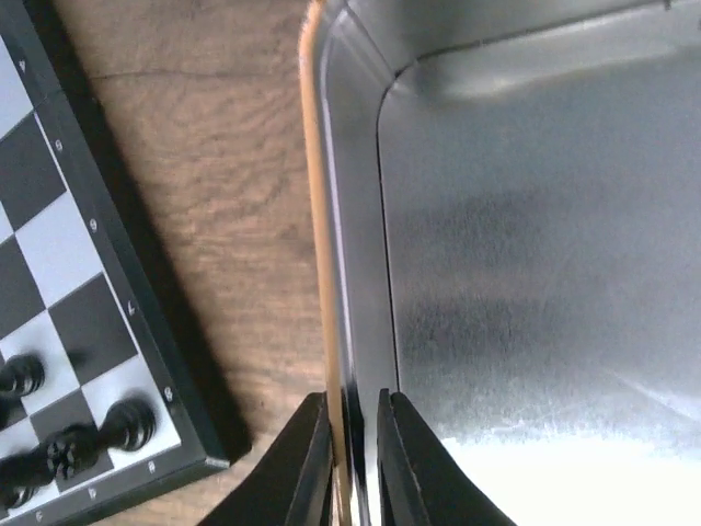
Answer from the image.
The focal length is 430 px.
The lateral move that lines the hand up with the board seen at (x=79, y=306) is 99mm to the left.
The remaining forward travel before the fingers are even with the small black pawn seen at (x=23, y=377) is 49mm.
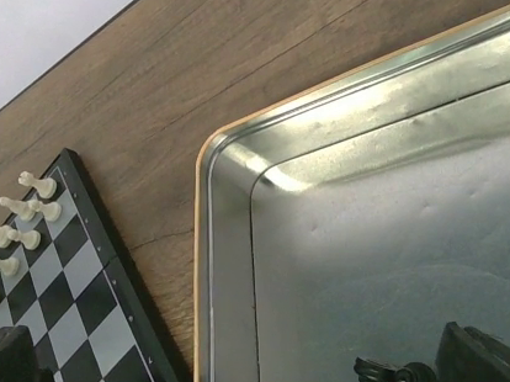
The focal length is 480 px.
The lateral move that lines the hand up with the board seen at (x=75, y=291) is 112mm to the left.
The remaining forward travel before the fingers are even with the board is 202mm.
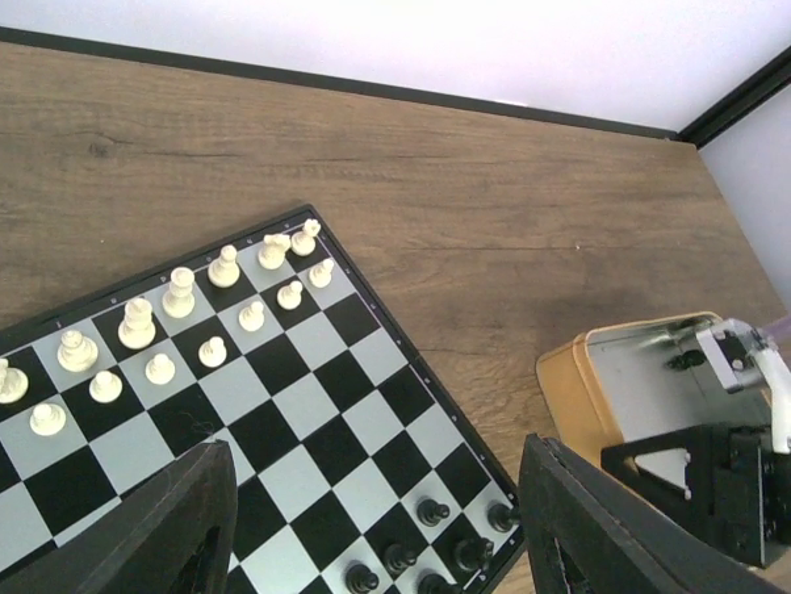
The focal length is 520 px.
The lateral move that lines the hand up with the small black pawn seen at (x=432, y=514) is 34mm to the right.
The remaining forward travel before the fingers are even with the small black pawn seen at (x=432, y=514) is 150mm.
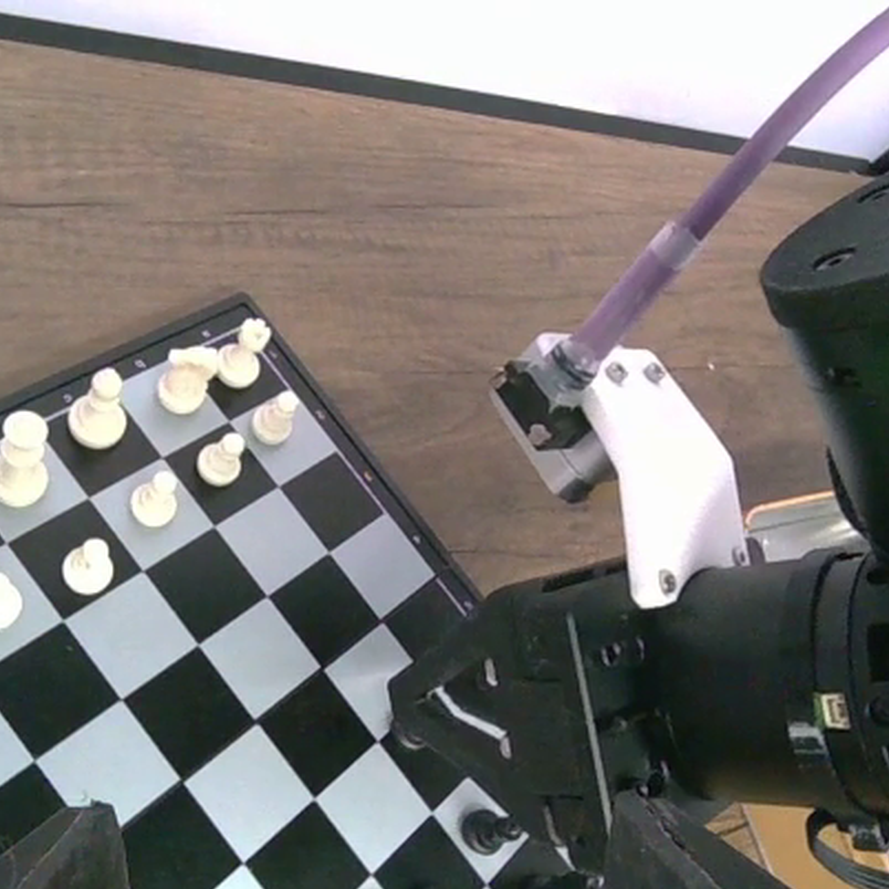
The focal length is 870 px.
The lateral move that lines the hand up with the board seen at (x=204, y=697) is 53mm to the left.
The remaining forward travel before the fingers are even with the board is 168mm.
